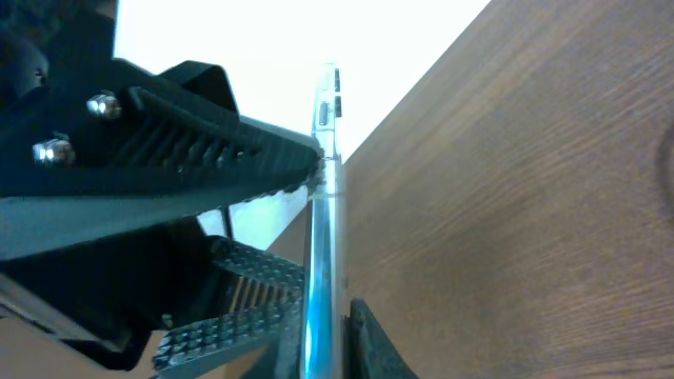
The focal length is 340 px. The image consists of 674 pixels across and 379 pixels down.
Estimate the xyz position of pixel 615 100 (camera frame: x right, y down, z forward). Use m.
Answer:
(0.200, -0.062, 0.240)

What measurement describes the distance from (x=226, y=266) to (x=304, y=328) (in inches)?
3.99

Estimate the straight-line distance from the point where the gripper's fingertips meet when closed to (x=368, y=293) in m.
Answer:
0.347

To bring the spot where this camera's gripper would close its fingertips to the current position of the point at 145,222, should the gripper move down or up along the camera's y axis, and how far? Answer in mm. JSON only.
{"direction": "up", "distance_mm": 26}

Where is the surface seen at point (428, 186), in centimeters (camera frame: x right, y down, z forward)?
(10.8, -0.2, 39.3)

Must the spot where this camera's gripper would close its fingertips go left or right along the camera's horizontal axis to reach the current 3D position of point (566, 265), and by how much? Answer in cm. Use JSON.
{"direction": "right", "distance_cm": 15.9}

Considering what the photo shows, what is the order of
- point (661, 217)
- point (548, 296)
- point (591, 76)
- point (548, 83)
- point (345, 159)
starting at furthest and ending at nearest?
point (345, 159), point (548, 83), point (591, 76), point (548, 296), point (661, 217)

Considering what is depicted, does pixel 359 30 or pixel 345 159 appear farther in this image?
pixel 345 159

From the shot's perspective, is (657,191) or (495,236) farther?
(495,236)

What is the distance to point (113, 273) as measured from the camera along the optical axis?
4.66 inches

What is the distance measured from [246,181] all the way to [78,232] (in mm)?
40

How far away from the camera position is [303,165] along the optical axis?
89mm

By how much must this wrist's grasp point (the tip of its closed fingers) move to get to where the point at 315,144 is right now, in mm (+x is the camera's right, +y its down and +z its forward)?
(-5, -47, 2)

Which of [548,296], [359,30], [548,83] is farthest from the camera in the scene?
[359,30]

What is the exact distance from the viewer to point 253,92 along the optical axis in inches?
19.78

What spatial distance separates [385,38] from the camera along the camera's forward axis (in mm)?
436

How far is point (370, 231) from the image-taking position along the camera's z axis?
0.471 m

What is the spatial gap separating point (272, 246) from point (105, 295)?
2.395 feet

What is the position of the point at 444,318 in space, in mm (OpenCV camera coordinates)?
(100, 117, 307)

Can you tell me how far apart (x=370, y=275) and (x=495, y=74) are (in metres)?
0.272

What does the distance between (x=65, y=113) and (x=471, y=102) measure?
37.0cm

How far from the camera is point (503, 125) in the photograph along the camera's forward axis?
12.72 inches

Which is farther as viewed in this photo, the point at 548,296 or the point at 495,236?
the point at 495,236

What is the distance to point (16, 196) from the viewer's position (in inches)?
2.78

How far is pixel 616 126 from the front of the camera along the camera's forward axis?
0.233 meters

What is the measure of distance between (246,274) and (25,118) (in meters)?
0.102

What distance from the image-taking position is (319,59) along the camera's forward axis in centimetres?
46.1
